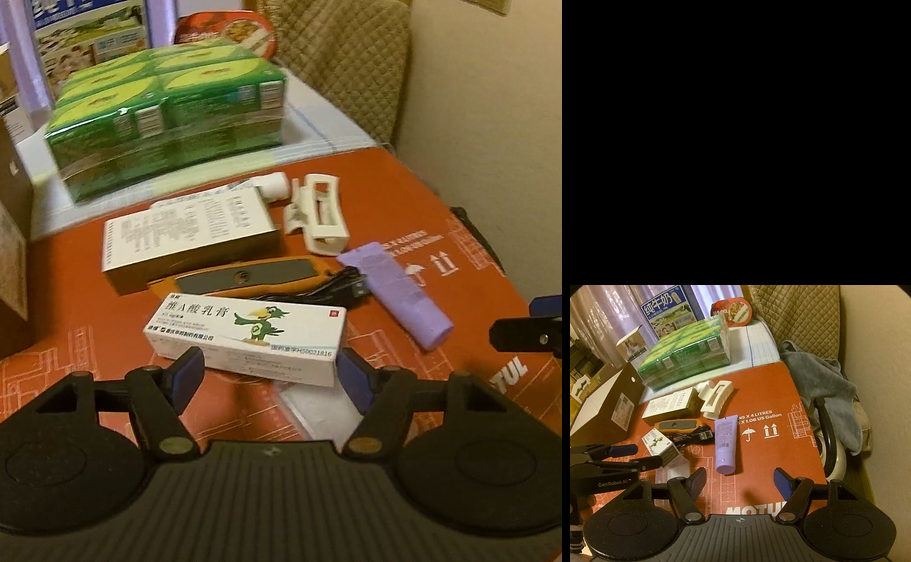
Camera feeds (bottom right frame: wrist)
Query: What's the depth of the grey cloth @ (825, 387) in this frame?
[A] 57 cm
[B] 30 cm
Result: [A] 57 cm
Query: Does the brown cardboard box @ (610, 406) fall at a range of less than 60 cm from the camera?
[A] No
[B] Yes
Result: [B] Yes
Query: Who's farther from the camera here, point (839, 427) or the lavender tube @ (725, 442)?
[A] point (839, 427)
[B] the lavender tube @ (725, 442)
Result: [A] point (839, 427)
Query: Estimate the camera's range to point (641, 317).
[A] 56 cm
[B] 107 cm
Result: [B] 107 cm
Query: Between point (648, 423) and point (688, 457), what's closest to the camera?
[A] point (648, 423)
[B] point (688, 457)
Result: [B] point (688, 457)
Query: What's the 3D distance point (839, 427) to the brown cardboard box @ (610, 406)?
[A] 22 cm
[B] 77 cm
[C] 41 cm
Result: [B] 77 cm
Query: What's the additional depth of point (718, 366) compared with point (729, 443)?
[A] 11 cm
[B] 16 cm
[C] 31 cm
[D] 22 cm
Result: [B] 16 cm
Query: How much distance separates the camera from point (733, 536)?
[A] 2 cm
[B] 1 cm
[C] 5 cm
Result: [C] 5 cm
